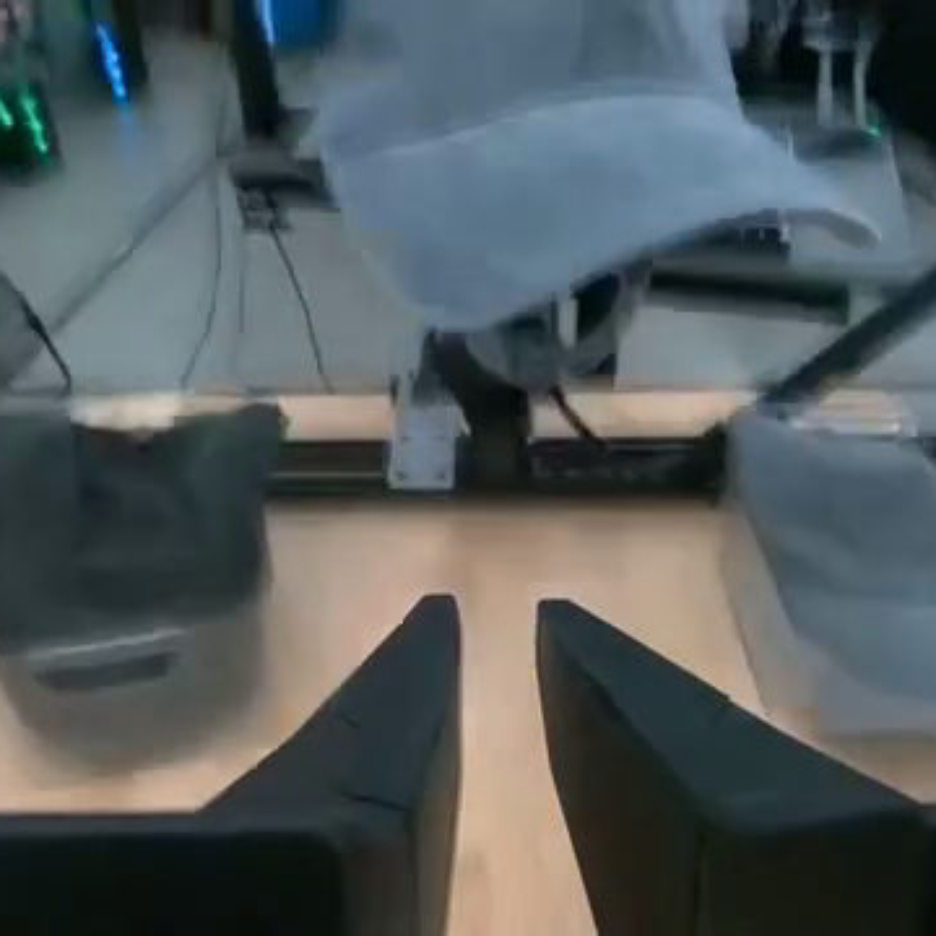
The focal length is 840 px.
> For a straight-on approach to the held cap at pixel 560,131, what lateral and vertical repositioning does the gripper need first in m? No need to be exact.
Right 0.05 meters / up 0.07 meters.
> The held cap at pixel 560,131 — how far ahead of the fingertips along the approach axis in m? No need to be exact.
0.25 meters.
